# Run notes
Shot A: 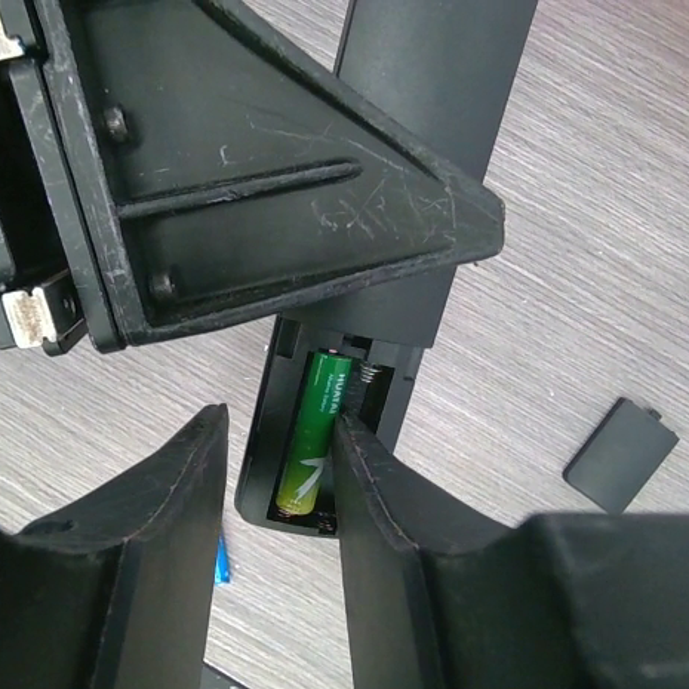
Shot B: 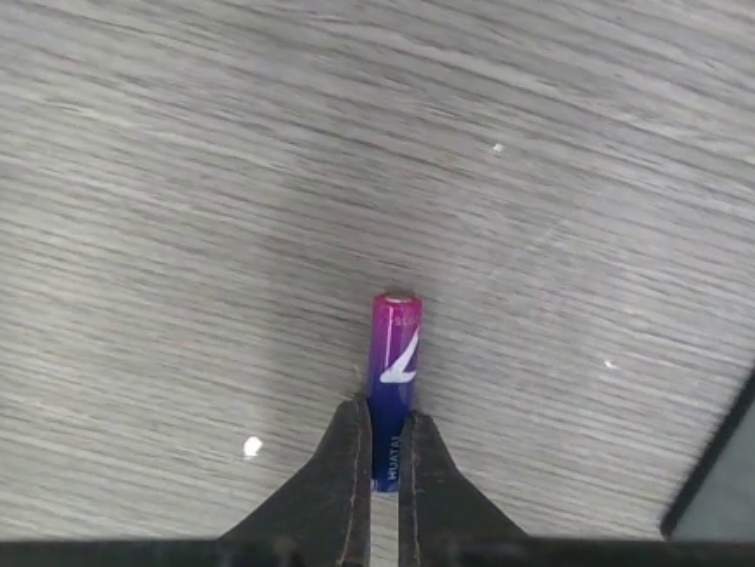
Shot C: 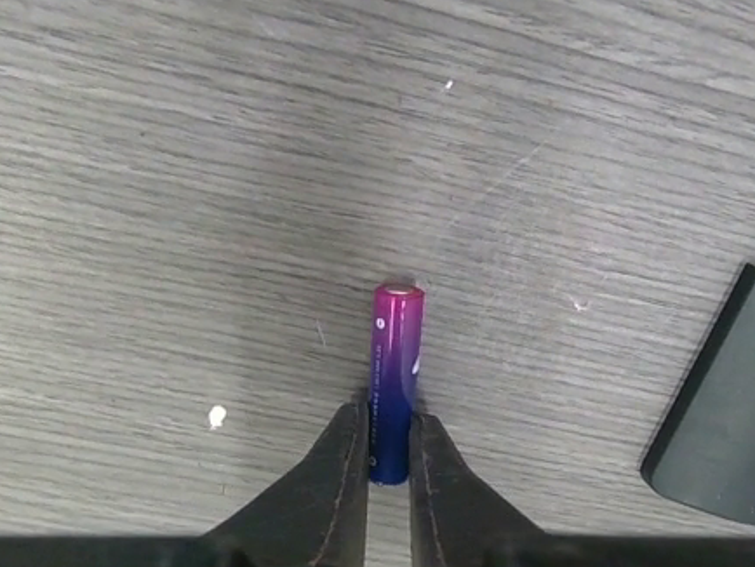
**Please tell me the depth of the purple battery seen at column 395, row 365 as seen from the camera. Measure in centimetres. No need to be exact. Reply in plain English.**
The distance between the camera and the purple battery seen at column 395, row 365 comes out to 14 cm.

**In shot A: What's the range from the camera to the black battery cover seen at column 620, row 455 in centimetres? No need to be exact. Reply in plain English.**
The range from the camera to the black battery cover seen at column 620, row 455 is 31 cm.

